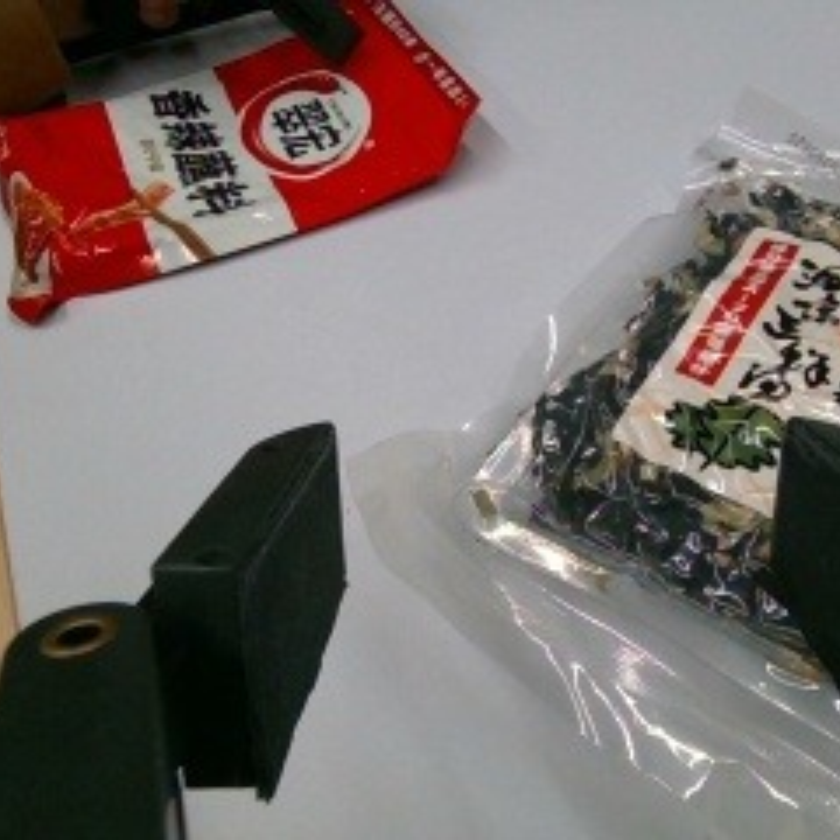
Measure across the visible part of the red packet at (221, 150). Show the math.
Actual span ≈ 20.3 cm
Edges: (11, 215), (459, 78)
Span in the image = √((459 − 11)² + (215 − 78)²) = 468 px
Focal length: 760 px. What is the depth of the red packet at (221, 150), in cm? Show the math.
Distance = focal length × actual span ÷ span in the image = 760 × 20.3 ÷ 468 = 33.0 cm
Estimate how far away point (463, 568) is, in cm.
22.2
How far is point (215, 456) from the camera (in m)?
0.255
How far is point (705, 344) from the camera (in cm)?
24.6
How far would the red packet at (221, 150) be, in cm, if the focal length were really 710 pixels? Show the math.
Distance = focal length × actual span ÷ span in the image = 710 × 20.3 ÷ 468 = 30.8 cm
